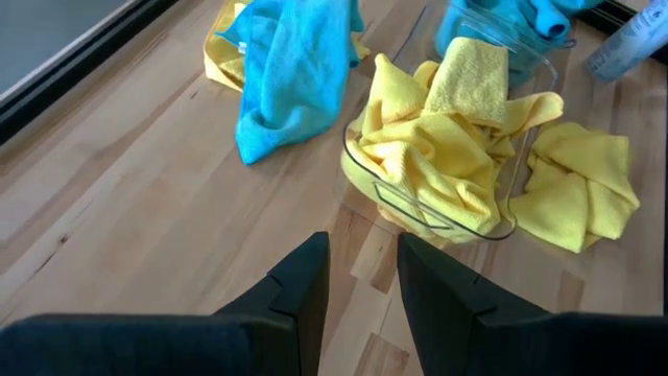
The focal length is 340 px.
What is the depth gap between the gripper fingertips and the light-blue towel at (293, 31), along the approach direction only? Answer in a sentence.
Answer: The forward offset of the light-blue towel at (293, 31) from the gripper's fingertips along the tool axis is 13.6 inches.
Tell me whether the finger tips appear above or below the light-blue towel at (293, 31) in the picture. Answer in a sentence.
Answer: In the picture, the finger tips are below the light-blue towel at (293, 31).
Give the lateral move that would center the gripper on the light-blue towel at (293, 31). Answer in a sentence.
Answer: Measured left/right from the fingertips, the light-blue towel at (293, 31) sits 2.5 inches to the left.
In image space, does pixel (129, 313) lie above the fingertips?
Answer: No.
